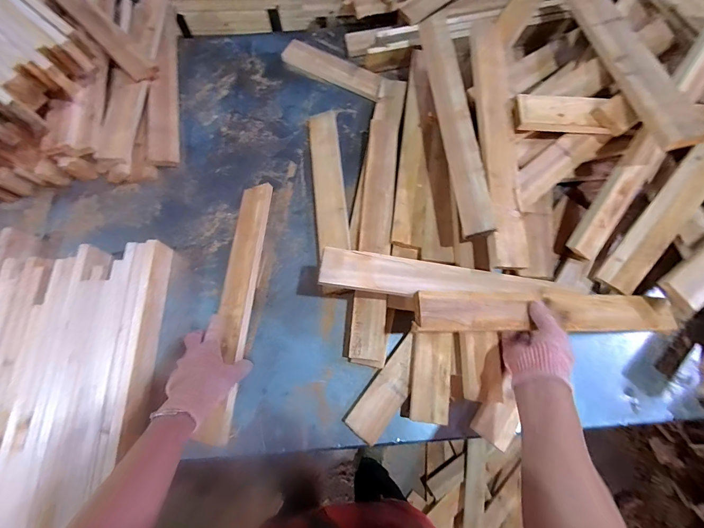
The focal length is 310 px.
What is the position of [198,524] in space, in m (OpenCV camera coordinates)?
(-0.563, 0.958, 1.136)

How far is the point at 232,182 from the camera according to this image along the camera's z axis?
0.688 m

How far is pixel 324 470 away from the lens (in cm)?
120.6

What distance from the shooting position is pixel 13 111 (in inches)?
21.77

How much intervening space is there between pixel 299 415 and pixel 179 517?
40.48 inches

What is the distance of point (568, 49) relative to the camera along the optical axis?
29.51 inches

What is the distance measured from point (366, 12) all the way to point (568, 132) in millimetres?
562

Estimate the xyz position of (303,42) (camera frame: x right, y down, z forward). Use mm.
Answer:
(-126, -575, 803)

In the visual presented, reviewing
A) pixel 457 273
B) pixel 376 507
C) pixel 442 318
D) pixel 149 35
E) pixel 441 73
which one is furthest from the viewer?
pixel 149 35

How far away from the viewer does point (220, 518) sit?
1156 mm

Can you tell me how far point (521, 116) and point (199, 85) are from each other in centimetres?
75.2

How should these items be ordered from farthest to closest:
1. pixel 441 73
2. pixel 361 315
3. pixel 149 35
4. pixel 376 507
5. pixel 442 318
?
pixel 149 35 > pixel 376 507 > pixel 441 73 > pixel 361 315 > pixel 442 318

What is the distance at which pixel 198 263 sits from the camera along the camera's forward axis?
25.16 inches

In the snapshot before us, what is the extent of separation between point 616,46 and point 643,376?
0.618m

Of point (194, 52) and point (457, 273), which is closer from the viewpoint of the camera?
point (457, 273)

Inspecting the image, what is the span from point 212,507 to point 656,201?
1616 mm

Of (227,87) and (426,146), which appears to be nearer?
(426,146)

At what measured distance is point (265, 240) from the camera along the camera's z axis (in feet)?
2.112

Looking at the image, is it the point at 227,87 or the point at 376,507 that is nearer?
the point at 376,507

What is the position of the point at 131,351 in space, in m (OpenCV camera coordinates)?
(-0.375, 0.149, 0.525)

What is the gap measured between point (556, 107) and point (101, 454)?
3.217 ft

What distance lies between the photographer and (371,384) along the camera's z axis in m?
0.546

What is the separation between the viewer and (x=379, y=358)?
1.764 feet
